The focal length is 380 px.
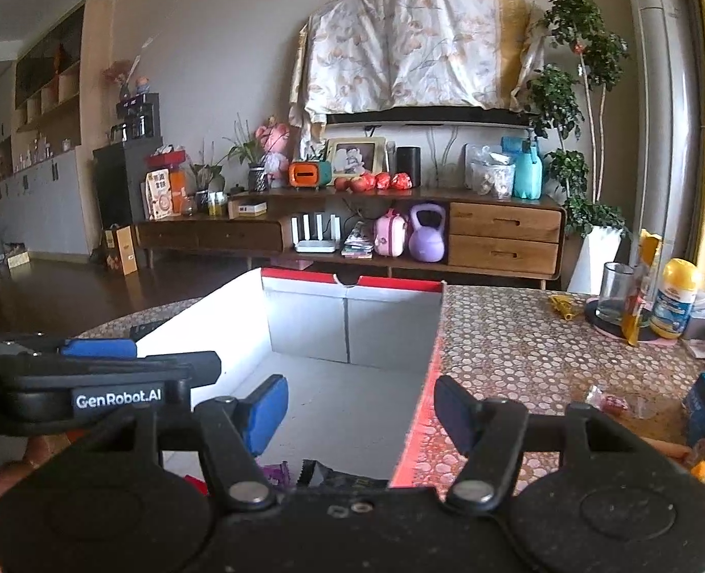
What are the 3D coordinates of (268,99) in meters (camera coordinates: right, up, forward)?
(-0.491, 1.078, 1.981)

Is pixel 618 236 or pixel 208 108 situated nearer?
pixel 618 236

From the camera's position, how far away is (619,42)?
1054mm

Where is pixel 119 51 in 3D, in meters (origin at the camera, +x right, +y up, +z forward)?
(-1.843, 1.852, 2.158)

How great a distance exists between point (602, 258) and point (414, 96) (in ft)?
3.708

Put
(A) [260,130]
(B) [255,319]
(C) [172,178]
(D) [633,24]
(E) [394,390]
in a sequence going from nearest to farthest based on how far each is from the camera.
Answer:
(E) [394,390] → (B) [255,319] → (D) [633,24] → (A) [260,130] → (C) [172,178]

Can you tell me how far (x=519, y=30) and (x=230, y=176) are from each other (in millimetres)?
1835

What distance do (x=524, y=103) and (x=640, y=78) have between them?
59.2 centimetres

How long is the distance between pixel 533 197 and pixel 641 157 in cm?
57.1

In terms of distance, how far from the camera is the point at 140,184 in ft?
7.235

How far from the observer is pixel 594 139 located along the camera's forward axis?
4.467 feet

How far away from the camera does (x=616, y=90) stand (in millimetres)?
1254

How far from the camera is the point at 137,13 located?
199.6cm

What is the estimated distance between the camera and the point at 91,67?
2101mm

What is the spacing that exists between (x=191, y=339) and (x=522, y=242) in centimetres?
150.3

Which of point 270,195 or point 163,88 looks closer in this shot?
point 270,195

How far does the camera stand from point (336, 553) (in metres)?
0.045

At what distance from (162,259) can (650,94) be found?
2.985 meters

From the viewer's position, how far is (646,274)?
385 mm

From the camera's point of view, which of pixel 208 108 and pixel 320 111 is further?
pixel 208 108

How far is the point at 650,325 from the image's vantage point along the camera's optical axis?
16.94 inches

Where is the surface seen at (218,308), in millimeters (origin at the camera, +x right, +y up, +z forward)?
(-130, -21, 352)

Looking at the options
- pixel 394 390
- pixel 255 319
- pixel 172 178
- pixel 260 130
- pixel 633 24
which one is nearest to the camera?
pixel 394 390
